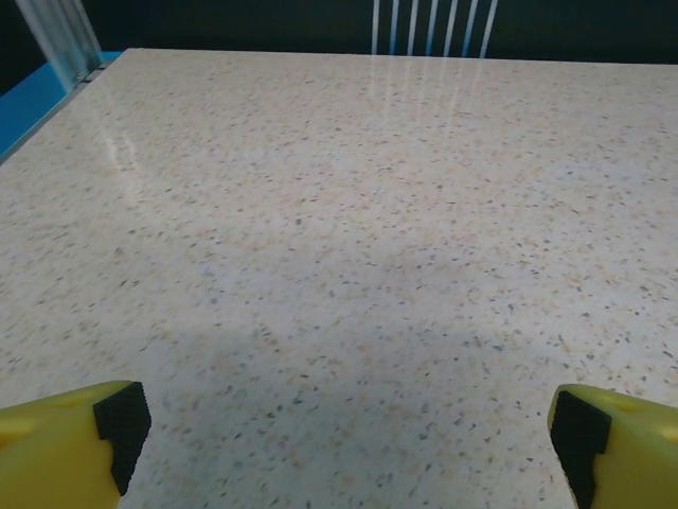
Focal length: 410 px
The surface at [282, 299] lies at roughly 21.0 centimeters from the camera.
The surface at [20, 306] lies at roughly 20.9 centimeters from the camera.
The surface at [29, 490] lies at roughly 6.2 centimeters from the camera.
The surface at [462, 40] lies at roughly 41.2 centimeters from the camera.
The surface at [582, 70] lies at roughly 38.4 centimeters from the camera.
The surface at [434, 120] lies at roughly 32.6 centimeters from the camera.
